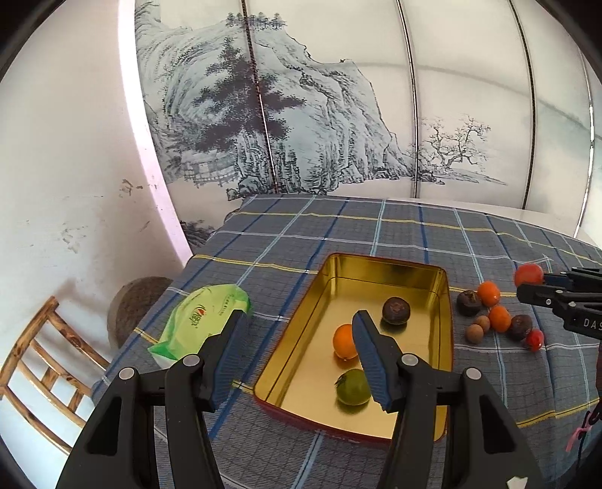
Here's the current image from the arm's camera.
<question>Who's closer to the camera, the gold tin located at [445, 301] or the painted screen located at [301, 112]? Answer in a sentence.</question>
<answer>Between the painted screen located at [301, 112] and the gold tin located at [445, 301], the nearer to the camera turns out to be the gold tin.</answer>
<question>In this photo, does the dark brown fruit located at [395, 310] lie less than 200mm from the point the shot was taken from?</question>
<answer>No.</answer>
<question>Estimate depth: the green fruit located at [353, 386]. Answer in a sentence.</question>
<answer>The picture puts the green fruit located at [353, 386] at a depth of 189mm.</answer>
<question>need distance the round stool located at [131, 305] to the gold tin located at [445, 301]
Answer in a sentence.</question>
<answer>The distance separating the round stool located at [131, 305] and the gold tin located at [445, 301] is roughly 932mm.</answer>
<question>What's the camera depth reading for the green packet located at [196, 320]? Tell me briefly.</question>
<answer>The green packet located at [196, 320] sits 250mm from the camera.</answer>
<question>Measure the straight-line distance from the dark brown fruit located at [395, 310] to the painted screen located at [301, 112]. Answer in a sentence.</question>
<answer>Going straight from the dark brown fruit located at [395, 310] to the painted screen located at [301, 112] covers 645mm.</answer>
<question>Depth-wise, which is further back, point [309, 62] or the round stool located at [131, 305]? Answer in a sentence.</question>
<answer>Of point [309, 62] and the round stool located at [131, 305], the camera is farther from the round stool located at [131, 305].</answer>
